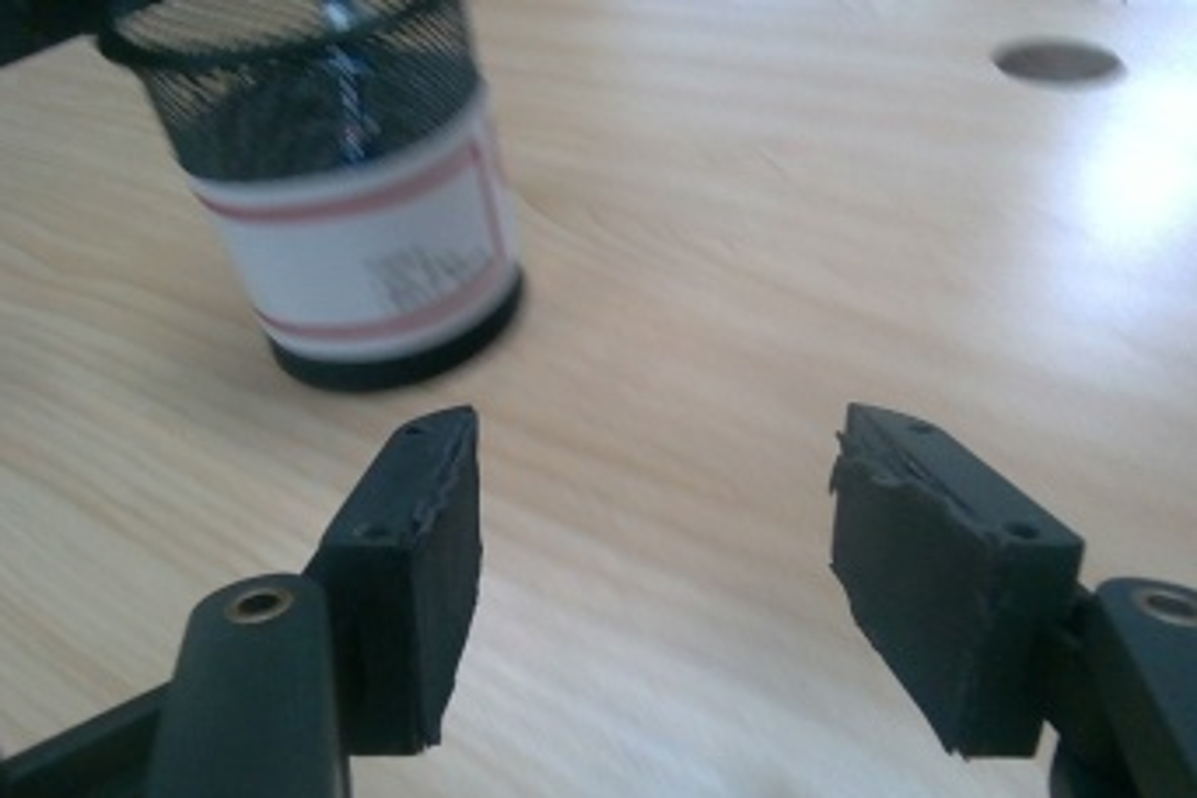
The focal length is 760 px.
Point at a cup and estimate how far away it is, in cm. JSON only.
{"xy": [320, 96], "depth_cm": 16.5}
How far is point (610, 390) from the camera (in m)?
0.21
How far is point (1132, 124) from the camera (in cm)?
28.6
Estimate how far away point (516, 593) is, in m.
0.17
